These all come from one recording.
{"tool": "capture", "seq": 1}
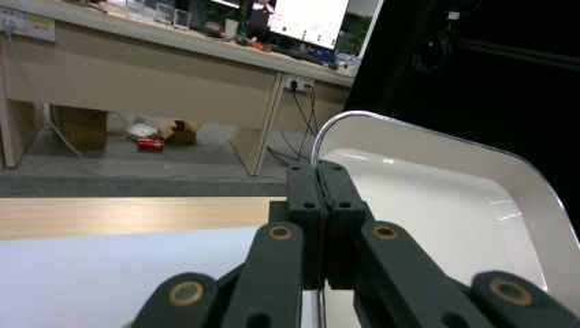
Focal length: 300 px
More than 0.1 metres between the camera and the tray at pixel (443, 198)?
yes
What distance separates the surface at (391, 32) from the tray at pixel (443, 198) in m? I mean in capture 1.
1.34
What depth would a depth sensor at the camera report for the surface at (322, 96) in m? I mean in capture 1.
1.75
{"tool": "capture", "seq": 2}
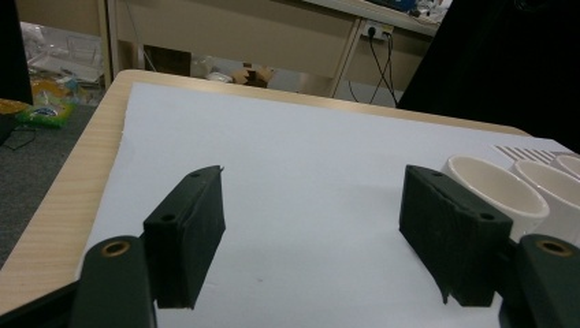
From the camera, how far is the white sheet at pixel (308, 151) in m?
0.31
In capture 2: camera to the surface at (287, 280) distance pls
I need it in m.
0.18
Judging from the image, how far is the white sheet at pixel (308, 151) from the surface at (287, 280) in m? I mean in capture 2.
0.15
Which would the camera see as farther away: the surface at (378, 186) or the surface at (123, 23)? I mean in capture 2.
surface at (123, 23)
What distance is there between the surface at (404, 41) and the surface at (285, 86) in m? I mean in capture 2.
0.93
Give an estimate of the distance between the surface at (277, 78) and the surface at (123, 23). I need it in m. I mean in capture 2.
1.13
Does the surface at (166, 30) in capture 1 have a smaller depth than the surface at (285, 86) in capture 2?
yes
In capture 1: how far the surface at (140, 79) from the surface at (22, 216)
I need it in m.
1.19
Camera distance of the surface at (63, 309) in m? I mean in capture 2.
0.06
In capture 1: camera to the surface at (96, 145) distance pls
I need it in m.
1.65
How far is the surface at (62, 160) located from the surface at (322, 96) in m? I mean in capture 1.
1.41
